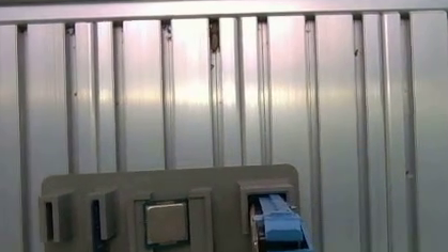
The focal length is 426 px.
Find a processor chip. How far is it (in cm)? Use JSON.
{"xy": [167, 223], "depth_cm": 33.1}
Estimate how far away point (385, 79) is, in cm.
35.5
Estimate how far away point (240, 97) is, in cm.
35.4
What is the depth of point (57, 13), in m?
0.349
